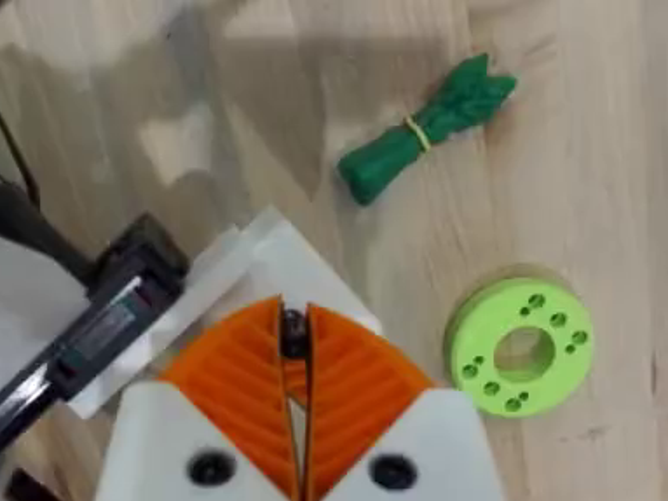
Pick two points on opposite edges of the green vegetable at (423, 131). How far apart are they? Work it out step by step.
True size: about 9.6 cm
Edges: (350, 191), (496, 73)
Size in pixels = sqrt((496 - 350)^2 + (191 - 73)^2) = 188 px
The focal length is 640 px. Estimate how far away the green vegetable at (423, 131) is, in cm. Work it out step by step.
Depth = focal length * true size / size in pixels = 640 * 9.6 / 188 = 32.7 cm
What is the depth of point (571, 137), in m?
0.37
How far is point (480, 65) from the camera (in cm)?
33.9
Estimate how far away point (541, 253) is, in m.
0.39
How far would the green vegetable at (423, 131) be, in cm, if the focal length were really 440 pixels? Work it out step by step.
Depth = focal length * true size / size in pixels = 440 * 9.6 / 188 = 22.5 cm
